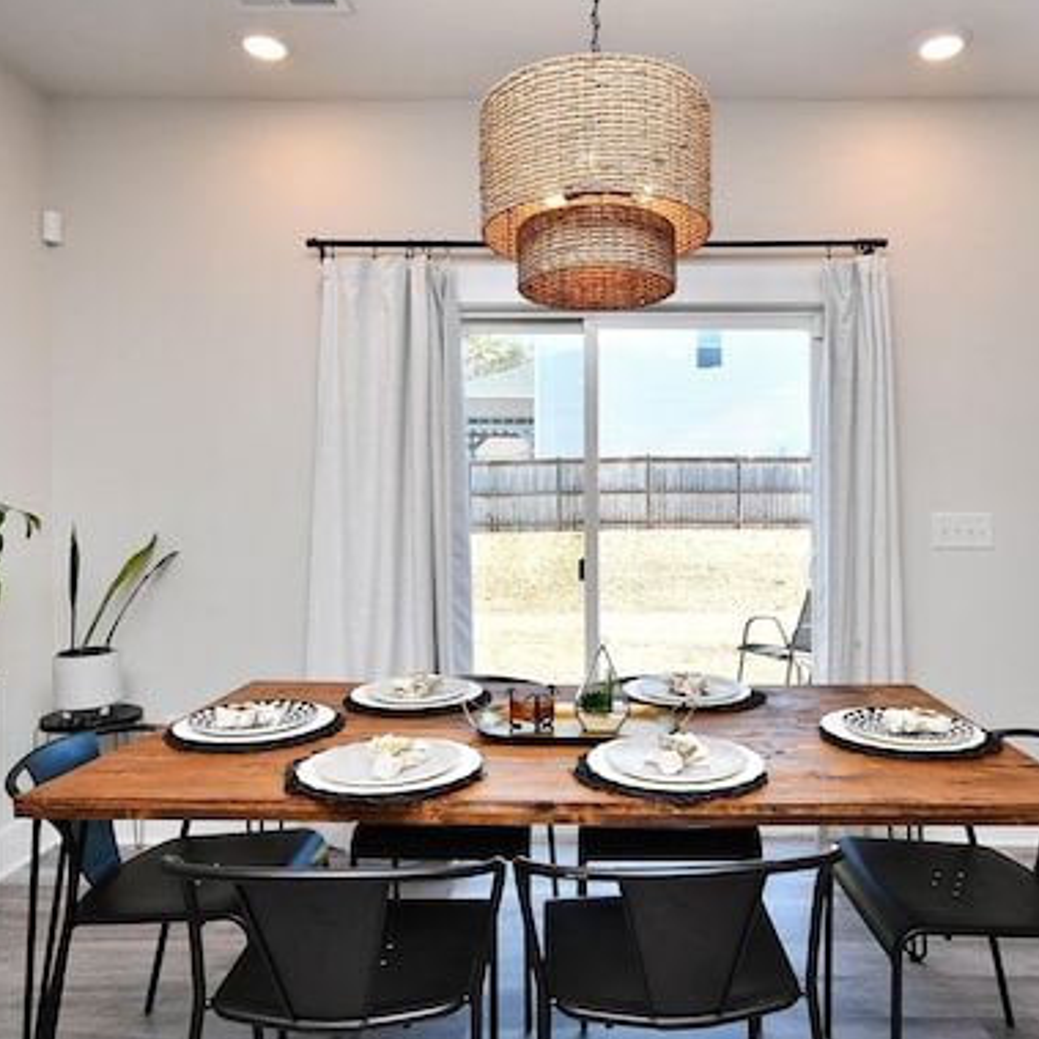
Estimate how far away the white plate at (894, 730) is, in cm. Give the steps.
Edges: (818, 728), (990, 733)
Physical size: about 36.5 cm
Apparent size = sqrt((990 - 818)^2 + (733 - 728)^2) = 172 px
Focal length: about 800 px
Depth = focal length * physical size / apparent size = 800 * 36.5 / 172 = 169.8 cm
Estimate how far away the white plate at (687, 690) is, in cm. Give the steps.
Edges: (620, 687), (753, 693)
Physical size: about 34.2 cm
Apparent size = sqrt((753 - 620)^2 + (693 - 687)^2) = 133 px
Depth = focal length * physical size / apparent size = 800 * 34.2 / 133 = 205.7 cm
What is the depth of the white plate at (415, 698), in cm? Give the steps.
Edges: (348, 698), (485, 691)
Physical size: about 34.9 cm
Apparent size = sqrt((485 - 348)^2 + (698 - 691)^2) = 137 px
Depth = focal length * physical size / apparent size = 800 * 34.9 / 137 = 203.8 cm
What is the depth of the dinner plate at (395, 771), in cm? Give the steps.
Edges: (290, 768), (481, 768)
Physical size: about 34.9 cm
Apparent size = 481 - 290 = 191 px
Depth = focal length * physical size / apparent size = 800 * 34.9 / 191 = 146.2 cm
